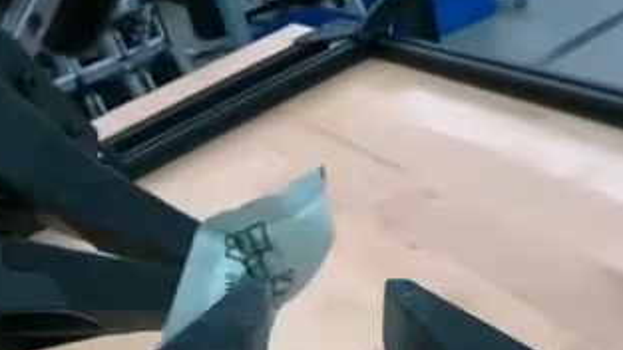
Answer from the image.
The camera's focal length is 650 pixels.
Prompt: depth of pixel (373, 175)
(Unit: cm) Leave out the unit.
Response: 46.5

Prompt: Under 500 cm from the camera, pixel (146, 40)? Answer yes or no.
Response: yes

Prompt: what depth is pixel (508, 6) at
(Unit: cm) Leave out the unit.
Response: 283.8

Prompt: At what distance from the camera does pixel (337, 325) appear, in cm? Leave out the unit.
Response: 34.9

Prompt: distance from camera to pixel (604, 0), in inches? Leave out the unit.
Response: 104.2

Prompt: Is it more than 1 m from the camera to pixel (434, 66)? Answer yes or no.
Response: no

